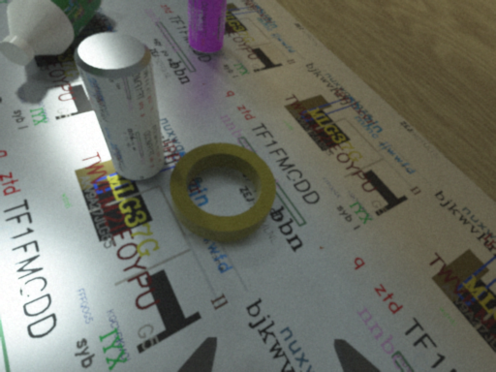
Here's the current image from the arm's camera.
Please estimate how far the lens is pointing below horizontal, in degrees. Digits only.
55
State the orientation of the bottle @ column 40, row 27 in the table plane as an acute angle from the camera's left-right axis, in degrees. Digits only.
84
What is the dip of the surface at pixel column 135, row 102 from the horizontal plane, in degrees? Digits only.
90
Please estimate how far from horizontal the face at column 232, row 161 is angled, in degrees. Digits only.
90
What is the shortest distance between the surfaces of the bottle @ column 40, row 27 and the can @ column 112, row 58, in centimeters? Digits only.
15.4
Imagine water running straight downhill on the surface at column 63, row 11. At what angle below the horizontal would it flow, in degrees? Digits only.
57
